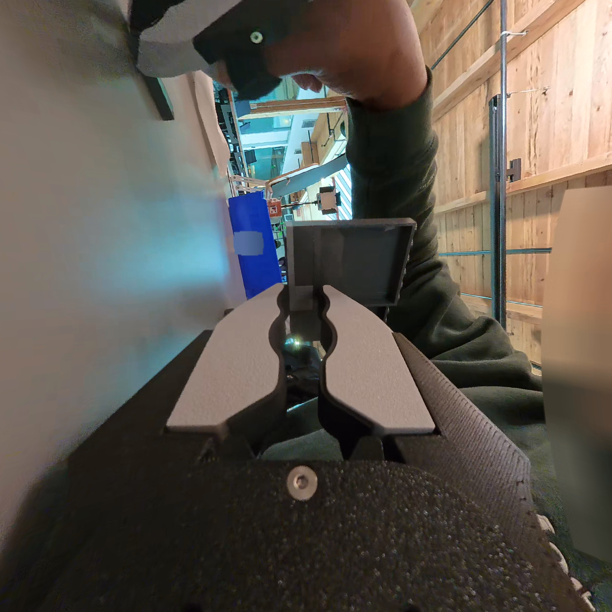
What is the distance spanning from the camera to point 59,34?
3.78 inches

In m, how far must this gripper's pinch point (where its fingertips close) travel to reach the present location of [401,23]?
0.168

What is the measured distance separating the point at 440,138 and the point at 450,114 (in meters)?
0.278

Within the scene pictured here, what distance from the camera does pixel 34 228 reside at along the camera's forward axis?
70 mm

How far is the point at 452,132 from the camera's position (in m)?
3.314

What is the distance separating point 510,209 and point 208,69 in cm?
350.3

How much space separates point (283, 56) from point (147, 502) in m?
0.214

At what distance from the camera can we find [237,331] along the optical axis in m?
0.093

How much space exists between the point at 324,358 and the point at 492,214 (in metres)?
3.152

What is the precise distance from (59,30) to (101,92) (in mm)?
24

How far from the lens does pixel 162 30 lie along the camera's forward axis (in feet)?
0.479

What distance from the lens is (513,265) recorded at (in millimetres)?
2823

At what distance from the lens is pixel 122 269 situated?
0.359ft

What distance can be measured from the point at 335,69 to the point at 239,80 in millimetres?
61

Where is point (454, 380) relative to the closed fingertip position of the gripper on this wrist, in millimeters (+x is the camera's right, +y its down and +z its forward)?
(182, 100, 169)

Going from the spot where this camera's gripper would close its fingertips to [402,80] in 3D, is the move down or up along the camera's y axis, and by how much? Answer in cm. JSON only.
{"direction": "up", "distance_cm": 13.9}

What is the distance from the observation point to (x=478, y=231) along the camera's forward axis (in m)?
3.211

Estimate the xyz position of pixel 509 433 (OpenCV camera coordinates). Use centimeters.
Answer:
(20.0, 12.5, 25.2)

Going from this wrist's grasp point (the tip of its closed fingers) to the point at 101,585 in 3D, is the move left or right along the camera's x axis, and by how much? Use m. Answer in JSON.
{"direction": "left", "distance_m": 0.028}

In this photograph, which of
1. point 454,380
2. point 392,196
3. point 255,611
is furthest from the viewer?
point 454,380

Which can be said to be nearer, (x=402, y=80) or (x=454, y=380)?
(x=402, y=80)

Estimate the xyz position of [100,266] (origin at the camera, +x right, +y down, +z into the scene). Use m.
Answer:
(-0.076, -0.015, 0.095)

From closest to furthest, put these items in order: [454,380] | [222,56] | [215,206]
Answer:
[222,56] < [454,380] < [215,206]

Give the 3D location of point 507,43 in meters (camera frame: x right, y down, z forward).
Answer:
(1.745, -2.272, 2.222)

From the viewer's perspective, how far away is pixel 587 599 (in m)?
0.151

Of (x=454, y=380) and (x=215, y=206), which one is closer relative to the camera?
(x=454, y=380)
